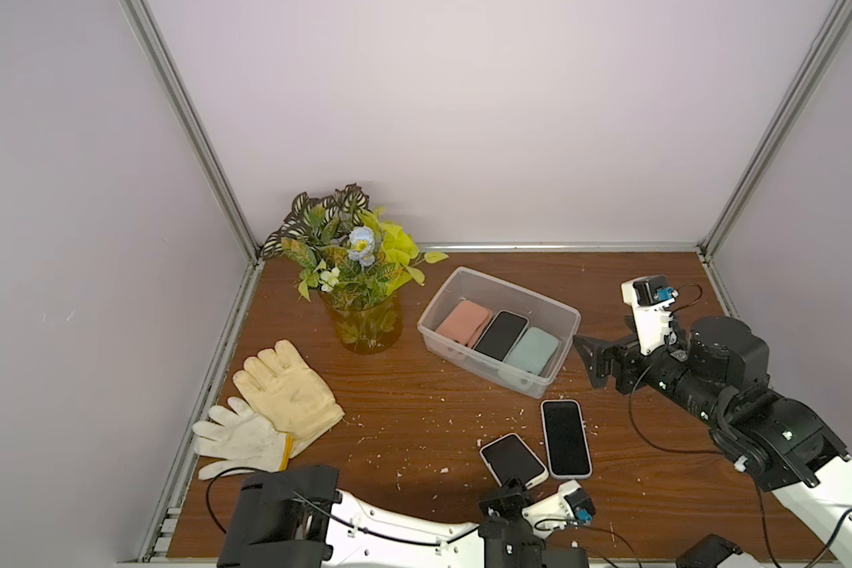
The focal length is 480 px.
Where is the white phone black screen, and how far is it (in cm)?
(564, 426), 92.0 cm
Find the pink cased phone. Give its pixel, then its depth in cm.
(466, 324), 106.6 cm
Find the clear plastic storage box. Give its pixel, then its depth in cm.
(509, 336), 104.8 cm
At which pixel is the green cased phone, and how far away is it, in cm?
(534, 344), 103.6 cm
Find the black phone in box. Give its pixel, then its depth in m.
(499, 340), 1.046 m
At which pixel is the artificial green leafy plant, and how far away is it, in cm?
(352, 255), 87.0 cm
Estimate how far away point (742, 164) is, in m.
1.068
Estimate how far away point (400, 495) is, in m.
0.853
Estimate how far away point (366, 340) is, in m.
1.047
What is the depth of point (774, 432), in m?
0.458
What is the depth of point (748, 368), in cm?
46.1
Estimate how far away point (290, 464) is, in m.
0.889
